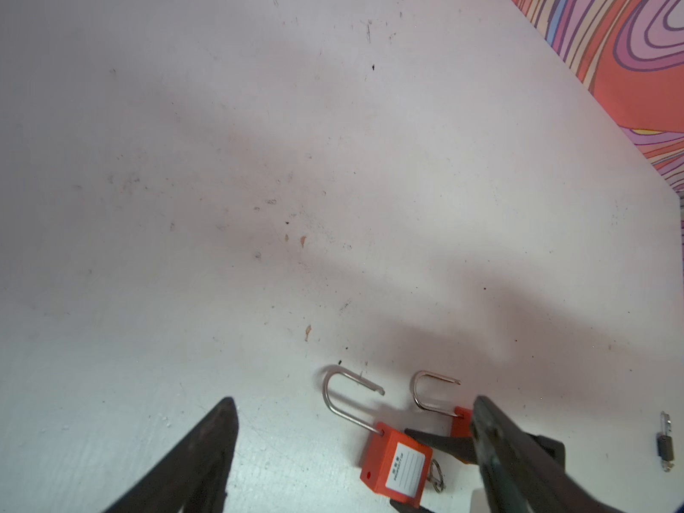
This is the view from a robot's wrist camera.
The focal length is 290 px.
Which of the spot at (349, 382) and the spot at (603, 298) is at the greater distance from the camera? spot at (603, 298)
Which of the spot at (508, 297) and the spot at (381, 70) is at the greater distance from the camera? spot at (508, 297)
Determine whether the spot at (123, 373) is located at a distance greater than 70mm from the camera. yes
